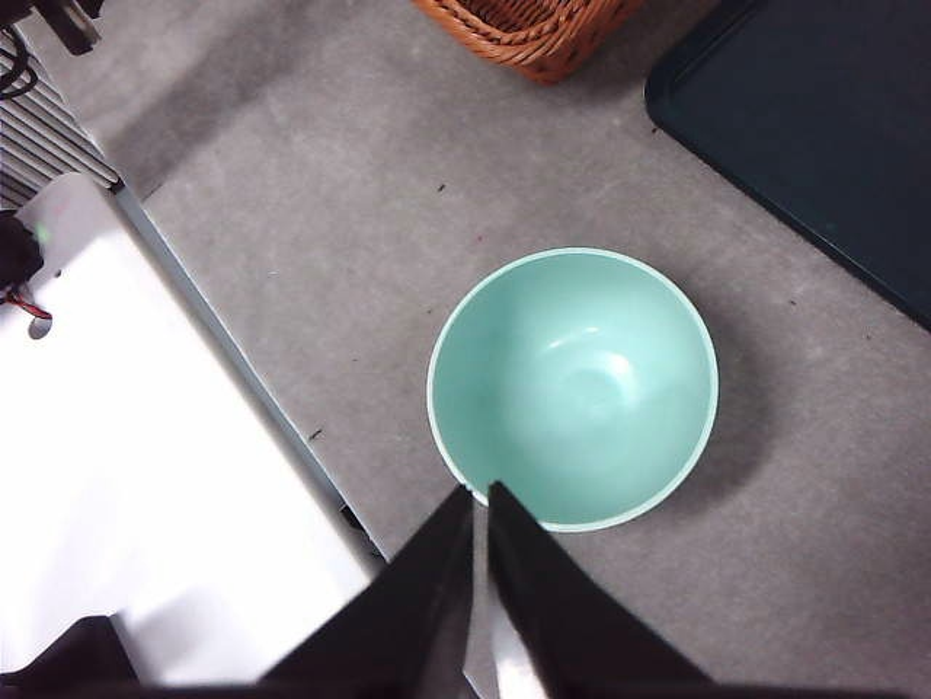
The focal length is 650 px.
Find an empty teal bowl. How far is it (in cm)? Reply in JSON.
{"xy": [572, 385], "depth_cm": 32.5}
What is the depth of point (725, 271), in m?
0.32
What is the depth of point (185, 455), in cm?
37.6
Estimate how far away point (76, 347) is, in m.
0.42
